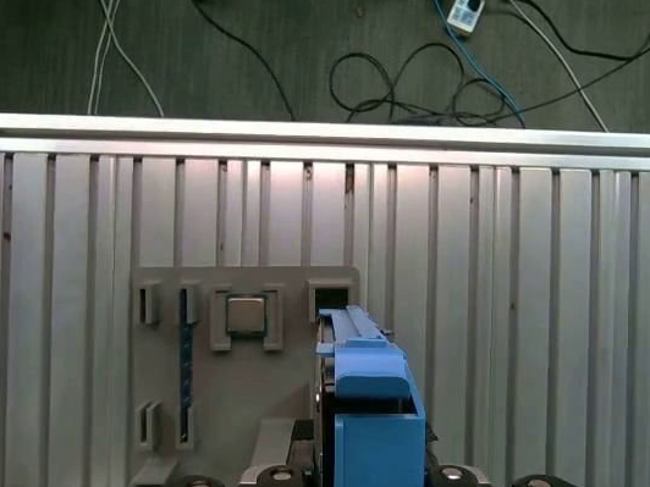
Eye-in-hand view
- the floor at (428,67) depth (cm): 132.7
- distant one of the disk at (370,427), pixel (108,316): pixel (108,316)
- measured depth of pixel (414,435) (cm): 11.3
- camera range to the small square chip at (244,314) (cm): 43.5
